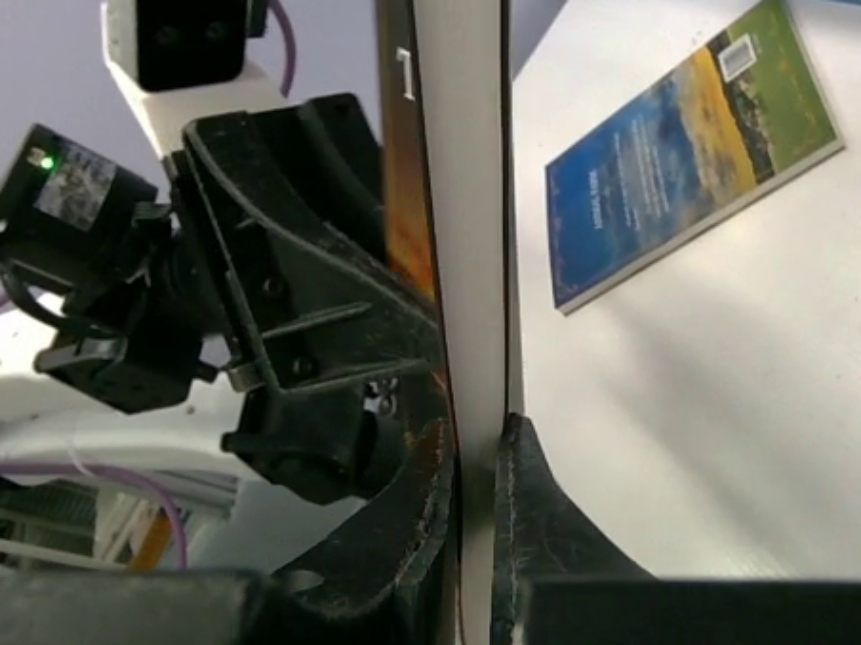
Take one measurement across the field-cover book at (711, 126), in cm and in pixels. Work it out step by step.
Actual size ≈ 20.6 cm
Edge pixels: (547, 226), (810, 68)
Size in pixels = √((810 − 547)² + (226 − 68)²) = 307 px
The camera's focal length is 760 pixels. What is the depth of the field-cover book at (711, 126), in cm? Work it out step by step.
Depth = focal length × actual size ÷ size in pixels = 760 × 20.6 ÷ 307 = 51.0 cm
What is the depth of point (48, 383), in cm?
42.7
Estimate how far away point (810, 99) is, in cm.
41.6
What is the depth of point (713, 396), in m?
0.400
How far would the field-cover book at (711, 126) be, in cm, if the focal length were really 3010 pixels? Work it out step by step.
Depth = focal length × actual size ÷ size in pixels = 3010 × 20.6 ÷ 307 = 202.0 cm
